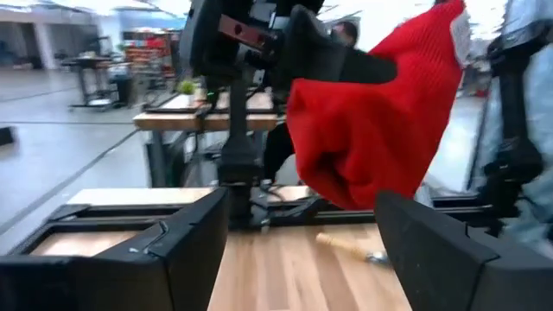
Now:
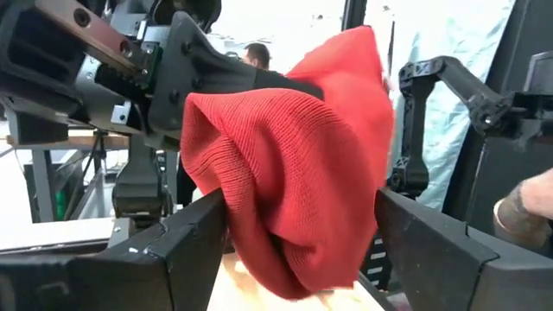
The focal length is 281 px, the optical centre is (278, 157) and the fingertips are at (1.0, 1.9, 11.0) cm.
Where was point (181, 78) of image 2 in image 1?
[295, 56]
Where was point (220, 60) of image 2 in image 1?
[322, 41]
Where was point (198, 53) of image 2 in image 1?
[307, 35]
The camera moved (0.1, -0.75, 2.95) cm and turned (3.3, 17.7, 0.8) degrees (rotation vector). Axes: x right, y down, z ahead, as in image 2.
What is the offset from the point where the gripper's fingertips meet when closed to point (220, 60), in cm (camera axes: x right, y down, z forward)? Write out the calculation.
Same point in image 1: (322, 41)
Lens distortion: small, but the parallax is too slight for a reliable depth
Depth by eye ~ 13.9 cm
Right of the camera = (x - centre x) * depth / focal length = (220 - 278) * 13.9 / 281 = -2.9 cm
Down from the camera = (y - centre y) * depth / focal length = (60 - 157) * 13.9 / 281 = -4.8 cm
From the fingertips = (right, down, depth) - fingertips = (-2.9, -4.8, 13.9) - (1.0, 1.9, 11.0) = (-3.9, -6.7, 2.9) cm
Between the fingers? no
